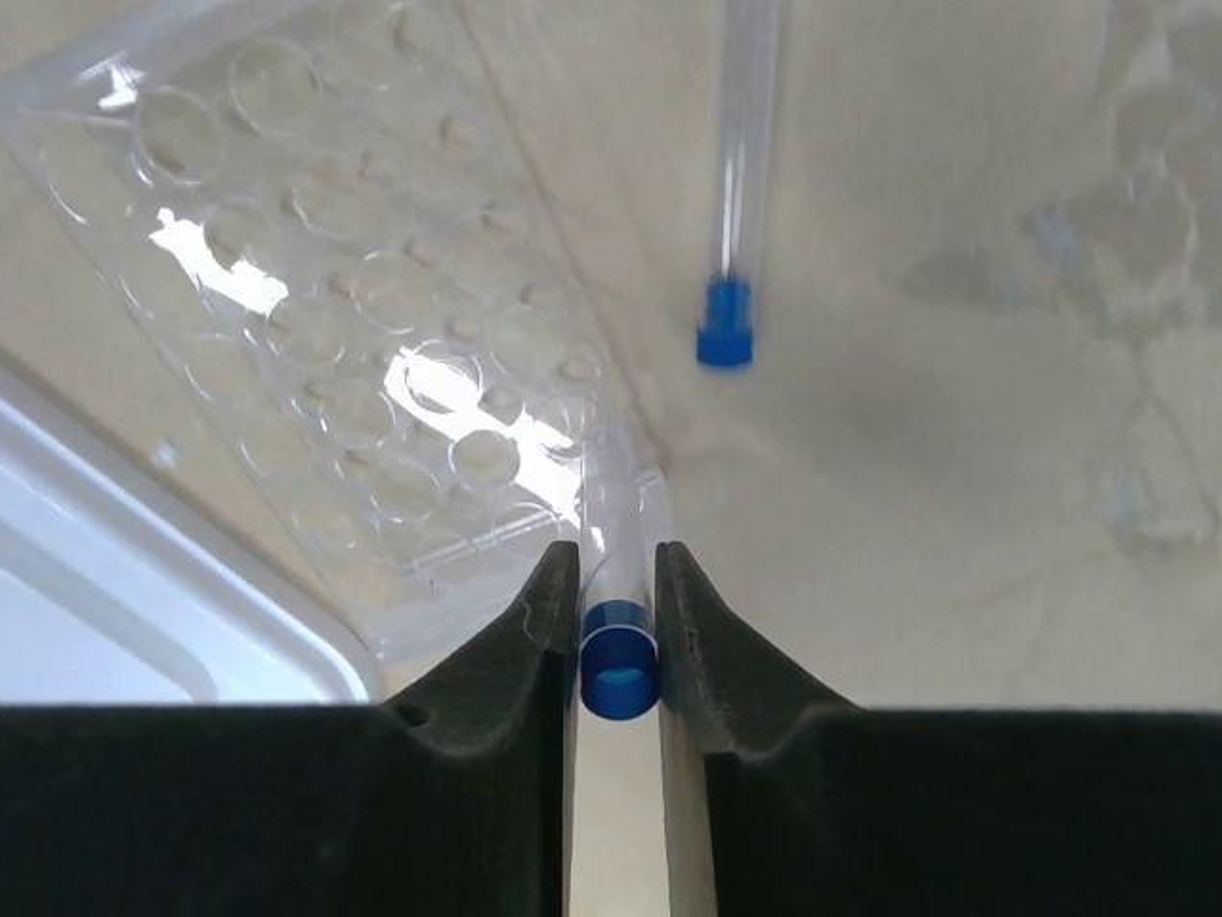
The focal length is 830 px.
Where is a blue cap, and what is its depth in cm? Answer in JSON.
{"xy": [728, 316], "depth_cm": 18.3}
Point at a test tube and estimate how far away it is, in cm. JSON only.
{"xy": [739, 144], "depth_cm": 17.2}
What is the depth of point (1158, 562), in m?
0.227
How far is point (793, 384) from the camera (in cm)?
19.9
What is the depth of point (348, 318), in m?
0.188
